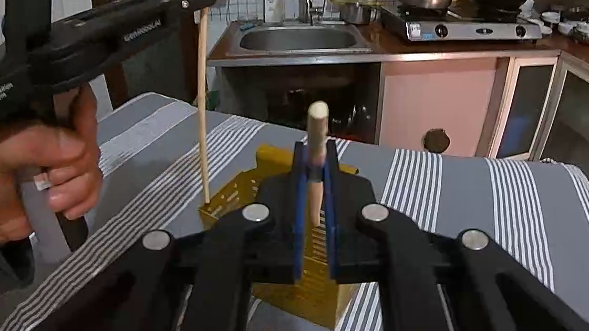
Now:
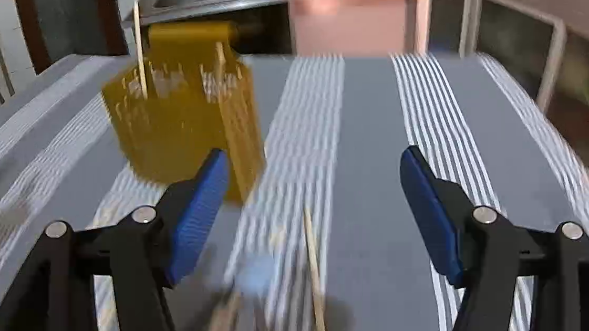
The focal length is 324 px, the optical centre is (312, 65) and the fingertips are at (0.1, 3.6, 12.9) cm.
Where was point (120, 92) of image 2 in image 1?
[217, 202]
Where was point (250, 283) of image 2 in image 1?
out of view
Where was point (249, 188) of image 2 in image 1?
[341, 313]
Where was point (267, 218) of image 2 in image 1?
out of view
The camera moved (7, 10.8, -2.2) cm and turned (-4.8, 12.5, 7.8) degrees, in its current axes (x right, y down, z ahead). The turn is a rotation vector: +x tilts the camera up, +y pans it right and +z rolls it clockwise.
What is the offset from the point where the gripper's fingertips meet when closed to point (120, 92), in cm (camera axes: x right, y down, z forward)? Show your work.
Match in image 1: (217, 202)
Lens distortion: too large to triangulate
Estimated depth ≈ 28.0 cm
Right of the camera ≈ -19.1 cm
Down from the camera ≈ 2.7 cm
From the fingertips = (right, down, depth) - fingertips = (-19.1, 2.7, 28.0) - (0.1, 3.6, 12.9) = (-19.2, -0.9, 15.1) cm
Between the fingers? no
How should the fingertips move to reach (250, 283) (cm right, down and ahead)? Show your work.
Match in image 1: out of view, so can't triangulate
Estimated depth ≈ 22.5 cm
Right of the camera ≈ -5.2 cm
Down from the camera ≈ 18.5 cm
From the fingertips = (right, down, depth) - fingertips = (-5.2, 18.5, 22.5) - (0.1, 3.6, 12.9) = (-5.3, 14.9, 9.6) cm
Between the fingers? no
